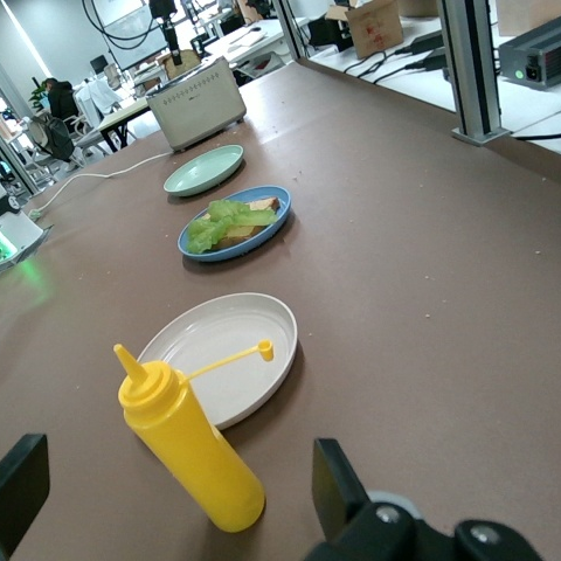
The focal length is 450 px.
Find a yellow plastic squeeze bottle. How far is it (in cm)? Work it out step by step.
Location: (163, 411)
Edges: (158, 457), (205, 416)
Size in pixels = sqrt((205 - 158)**2 + (457 - 416)**2) = 62 px
True size ~ 4.0 cm
Depth = focal length * true size / size in pixels = 450 * 4.0 / 62 = 29.0 cm
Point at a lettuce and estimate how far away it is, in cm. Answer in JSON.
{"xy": [226, 213], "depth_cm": 72.3}
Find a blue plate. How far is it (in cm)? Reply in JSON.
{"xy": [254, 193], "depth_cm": 79.2}
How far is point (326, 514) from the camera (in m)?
0.129
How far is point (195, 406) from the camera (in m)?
0.289
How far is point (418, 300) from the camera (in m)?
0.442
